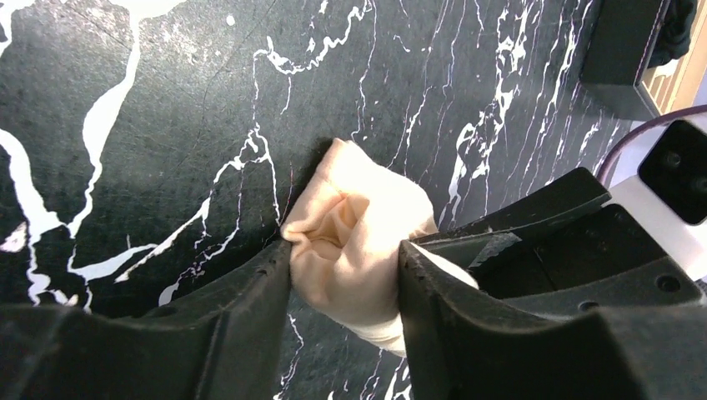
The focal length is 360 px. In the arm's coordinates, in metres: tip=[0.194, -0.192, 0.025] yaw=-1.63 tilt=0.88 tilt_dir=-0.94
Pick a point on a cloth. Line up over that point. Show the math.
Cloth: at (362, 208)
Where the gripper would land: (341, 246)
Offset right in the picture: about 0.006 m
Offset up in the picture: about 0.016 m
Picture right, in the arm's axes = (cos(yaw), sin(yaw)) = (cos(-1.63), sin(-1.63)) = (-0.059, -0.998)
Picture up, in the arm's axes = (-sin(yaw), cos(yaw)) = (0.998, -0.059)
Move = offset right * picture right + offset up * picture up = 0.006 * (-0.059, -0.998) + 0.016 * (0.998, -0.059) = (0.016, -0.007) m
Target = tip + move = (0.194, -0.192) + (0.016, -0.007) = (0.210, -0.199) m
Distance to move = sqrt(0.016^2 + (-0.007)^2) = 0.017 m
Lined up before the move (within 0.02 m)? 0.017 < 0.02, so yes
